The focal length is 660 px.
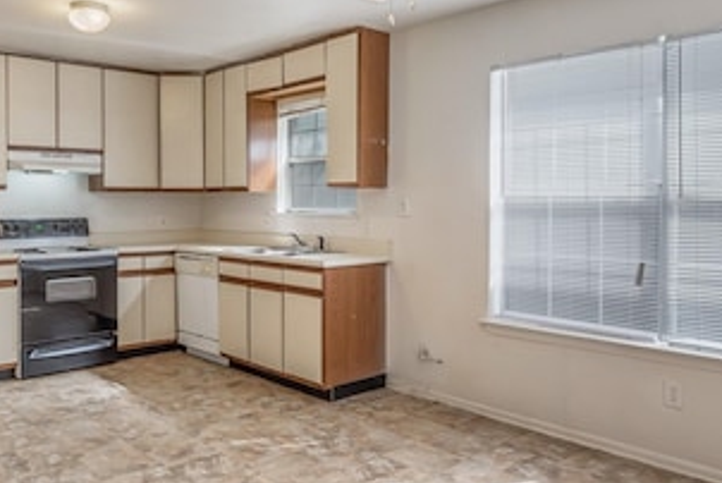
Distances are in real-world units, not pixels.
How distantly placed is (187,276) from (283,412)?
1.87m

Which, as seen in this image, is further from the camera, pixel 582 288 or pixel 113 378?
pixel 113 378

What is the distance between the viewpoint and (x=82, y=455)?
3.27 metres

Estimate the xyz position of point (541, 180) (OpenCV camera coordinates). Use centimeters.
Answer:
(100, -36, 390)

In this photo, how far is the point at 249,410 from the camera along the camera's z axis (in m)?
4.10

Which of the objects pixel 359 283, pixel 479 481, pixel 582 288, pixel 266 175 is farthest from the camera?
pixel 266 175

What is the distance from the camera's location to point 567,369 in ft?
12.5

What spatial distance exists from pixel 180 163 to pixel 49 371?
81.0 inches

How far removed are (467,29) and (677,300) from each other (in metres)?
1.94

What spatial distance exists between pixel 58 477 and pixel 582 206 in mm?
3009

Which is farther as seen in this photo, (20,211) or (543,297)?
(20,211)

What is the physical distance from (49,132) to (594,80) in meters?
3.95

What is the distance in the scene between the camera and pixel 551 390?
3869mm

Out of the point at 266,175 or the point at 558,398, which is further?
the point at 266,175

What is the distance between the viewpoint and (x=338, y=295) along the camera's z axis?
14.3 feet

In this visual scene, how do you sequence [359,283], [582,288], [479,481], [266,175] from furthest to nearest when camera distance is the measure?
[266,175] → [359,283] → [582,288] → [479,481]

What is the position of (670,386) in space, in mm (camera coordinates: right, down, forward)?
(1460, 684, 3442)

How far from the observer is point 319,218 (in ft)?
16.9

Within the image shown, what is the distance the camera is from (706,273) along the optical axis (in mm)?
3355

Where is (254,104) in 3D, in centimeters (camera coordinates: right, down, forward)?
(-90, -114, 527)

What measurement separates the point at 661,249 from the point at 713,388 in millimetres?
672

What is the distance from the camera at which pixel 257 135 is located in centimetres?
531

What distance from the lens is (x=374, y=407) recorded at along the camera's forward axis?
13.9ft
